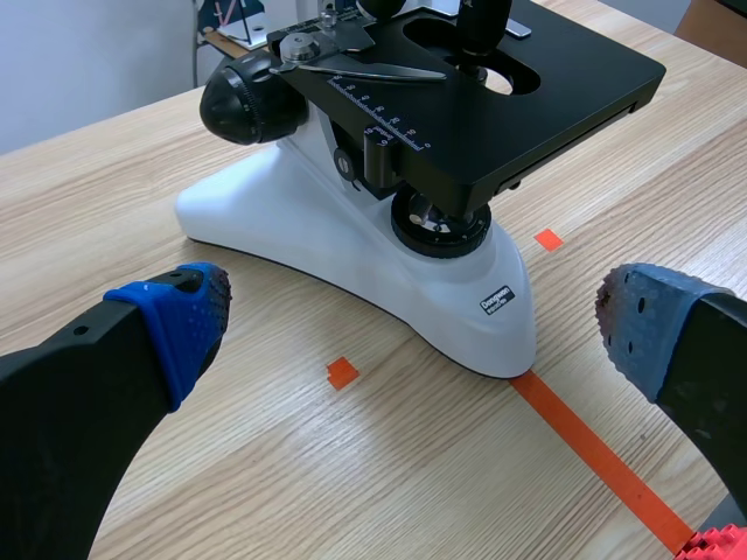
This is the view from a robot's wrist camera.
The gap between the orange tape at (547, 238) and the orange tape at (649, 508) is 12.2 centimetres.
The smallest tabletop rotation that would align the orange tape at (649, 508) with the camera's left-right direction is 53 deg.
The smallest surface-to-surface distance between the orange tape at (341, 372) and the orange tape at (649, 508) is 10.5 centimetres.
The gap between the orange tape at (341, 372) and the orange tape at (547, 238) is 19.6 centimetres.
